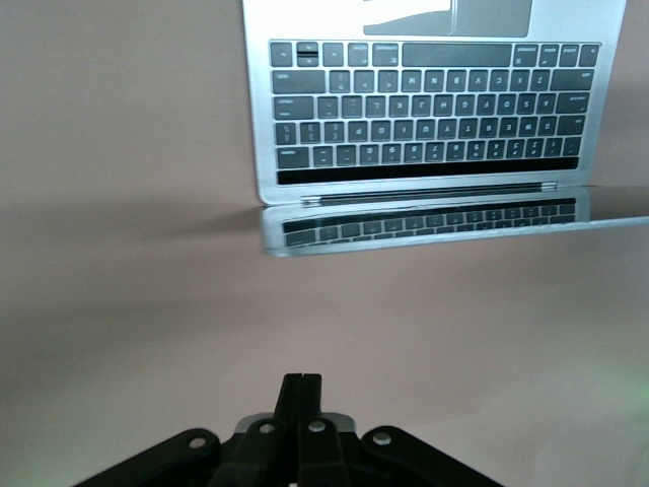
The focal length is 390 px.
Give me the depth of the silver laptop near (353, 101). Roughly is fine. 30 centimetres
